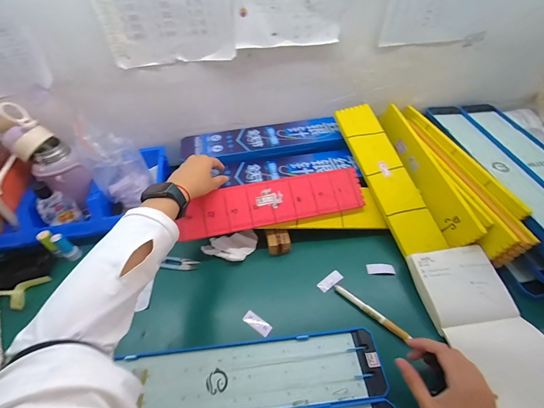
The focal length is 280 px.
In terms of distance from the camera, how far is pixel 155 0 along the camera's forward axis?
0.443 meters

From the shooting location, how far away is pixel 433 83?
66.7 centimetres

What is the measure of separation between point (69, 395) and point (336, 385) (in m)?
0.317

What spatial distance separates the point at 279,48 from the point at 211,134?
22.8 cm

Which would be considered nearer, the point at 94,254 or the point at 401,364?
the point at 94,254

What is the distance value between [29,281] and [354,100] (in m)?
0.737

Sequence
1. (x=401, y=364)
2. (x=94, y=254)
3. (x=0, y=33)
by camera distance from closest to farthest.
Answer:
(x=94, y=254) < (x=401, y=364) < (x=0, y=33)

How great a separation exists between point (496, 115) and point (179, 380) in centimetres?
87.6

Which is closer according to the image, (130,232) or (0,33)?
(130,232)

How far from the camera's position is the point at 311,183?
532 millimetres

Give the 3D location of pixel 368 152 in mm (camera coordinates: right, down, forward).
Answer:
(198, -106, 574)

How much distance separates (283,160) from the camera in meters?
0.595

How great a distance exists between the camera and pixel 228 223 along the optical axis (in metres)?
0.492

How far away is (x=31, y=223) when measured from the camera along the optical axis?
51.6cm

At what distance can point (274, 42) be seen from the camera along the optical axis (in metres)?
0.519

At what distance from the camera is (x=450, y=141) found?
0.596 m

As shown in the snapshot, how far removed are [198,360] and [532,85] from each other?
99.2 cm

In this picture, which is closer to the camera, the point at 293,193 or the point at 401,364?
the point at 401,364

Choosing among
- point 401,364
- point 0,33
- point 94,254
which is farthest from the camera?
point 0,33

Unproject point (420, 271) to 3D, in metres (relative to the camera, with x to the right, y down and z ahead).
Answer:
(0.244, 0.110, 0.458)

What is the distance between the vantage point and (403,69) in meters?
0.624

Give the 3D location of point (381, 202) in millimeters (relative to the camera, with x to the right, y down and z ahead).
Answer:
(210, -3, 535)

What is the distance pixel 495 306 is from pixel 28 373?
0.560 meters
